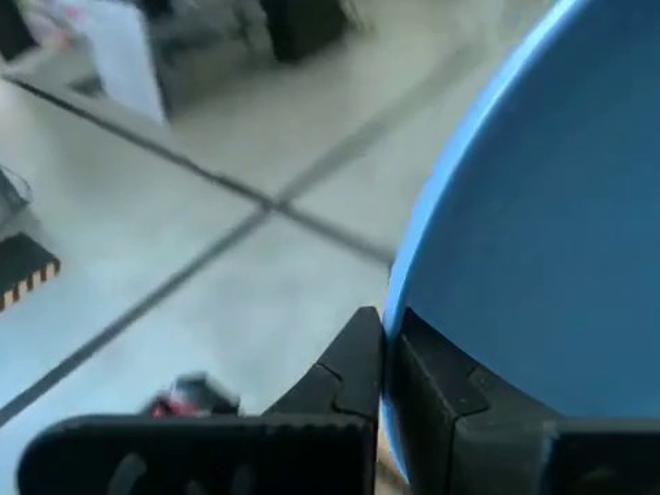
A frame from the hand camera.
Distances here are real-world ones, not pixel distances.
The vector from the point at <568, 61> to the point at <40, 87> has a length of 488.6 cm.
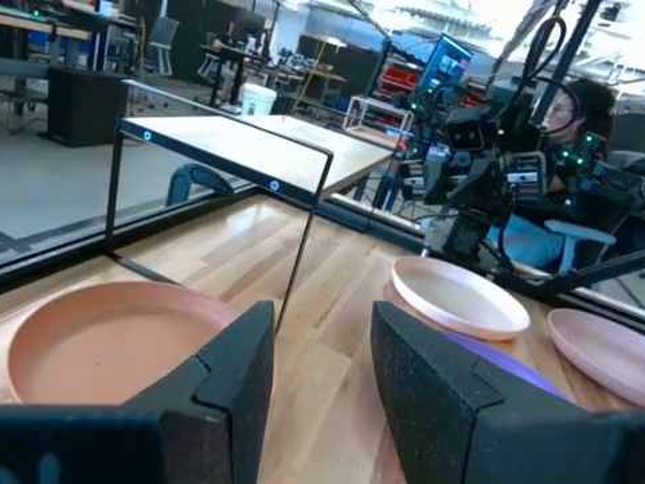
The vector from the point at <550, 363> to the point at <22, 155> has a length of 344.8 cm.
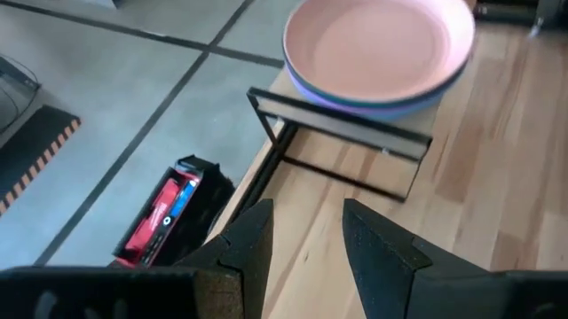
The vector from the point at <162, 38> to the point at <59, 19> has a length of 142.5 cm.
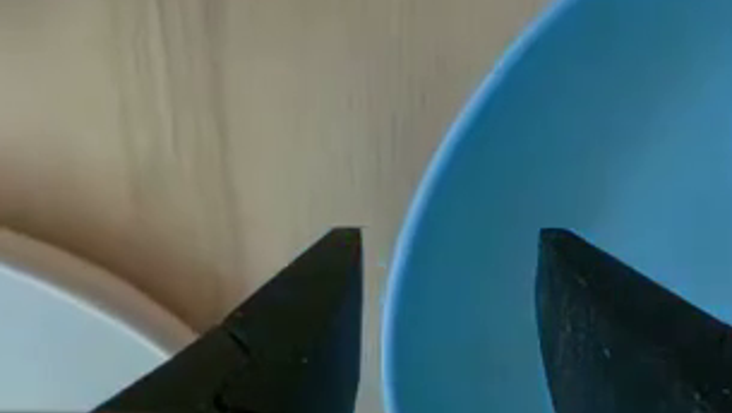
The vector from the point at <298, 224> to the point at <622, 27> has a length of 7.9 cm.
